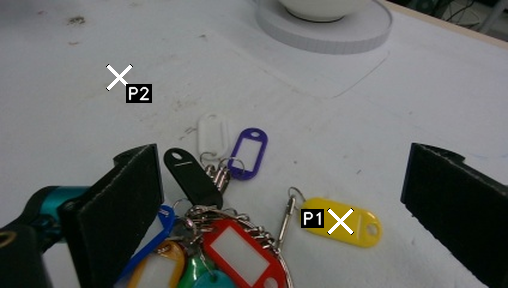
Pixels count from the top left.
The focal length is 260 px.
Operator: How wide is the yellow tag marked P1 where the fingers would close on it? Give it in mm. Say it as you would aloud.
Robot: Twenty-two millimetres
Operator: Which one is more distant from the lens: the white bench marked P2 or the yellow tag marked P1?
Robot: The white bench
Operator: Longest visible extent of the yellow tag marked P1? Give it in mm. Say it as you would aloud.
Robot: Forty-eight millimetres
